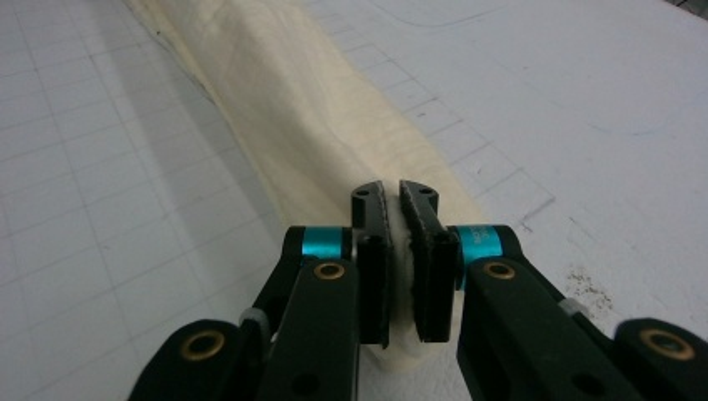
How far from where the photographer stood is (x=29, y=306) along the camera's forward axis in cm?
11.4

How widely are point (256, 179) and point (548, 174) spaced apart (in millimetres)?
133

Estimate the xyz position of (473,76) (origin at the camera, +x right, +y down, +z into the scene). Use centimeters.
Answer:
(7.0, -7.2, 21.0)

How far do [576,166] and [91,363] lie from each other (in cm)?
20.7

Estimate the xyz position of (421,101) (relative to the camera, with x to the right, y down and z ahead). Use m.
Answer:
(0.036, -0.052, 0.192)

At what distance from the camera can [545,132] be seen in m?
0.19

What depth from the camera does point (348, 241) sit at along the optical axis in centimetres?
8.0

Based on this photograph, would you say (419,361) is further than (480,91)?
No

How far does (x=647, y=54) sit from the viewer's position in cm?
24.6

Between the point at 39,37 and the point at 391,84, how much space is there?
19.2 cm

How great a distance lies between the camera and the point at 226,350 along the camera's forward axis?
5.3 centimetres

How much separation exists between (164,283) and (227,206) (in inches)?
1.40

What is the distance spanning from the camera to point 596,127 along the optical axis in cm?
19.3

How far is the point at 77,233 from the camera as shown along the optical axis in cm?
13.0

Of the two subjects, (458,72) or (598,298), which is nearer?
(598,298)

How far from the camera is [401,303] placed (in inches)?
3.39

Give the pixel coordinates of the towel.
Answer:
(276, 107)

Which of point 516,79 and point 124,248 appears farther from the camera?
point 516,79
